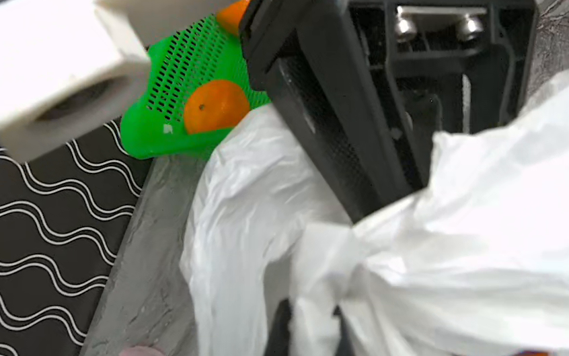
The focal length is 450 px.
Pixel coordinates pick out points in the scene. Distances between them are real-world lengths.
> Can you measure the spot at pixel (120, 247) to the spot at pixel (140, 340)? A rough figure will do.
13 cm
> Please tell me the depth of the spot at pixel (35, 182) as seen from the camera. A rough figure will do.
55 cm
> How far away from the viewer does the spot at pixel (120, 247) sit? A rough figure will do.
60 cm
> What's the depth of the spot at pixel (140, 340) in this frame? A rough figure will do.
50 cm
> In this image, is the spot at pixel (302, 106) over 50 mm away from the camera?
yes
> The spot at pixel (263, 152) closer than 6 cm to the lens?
no
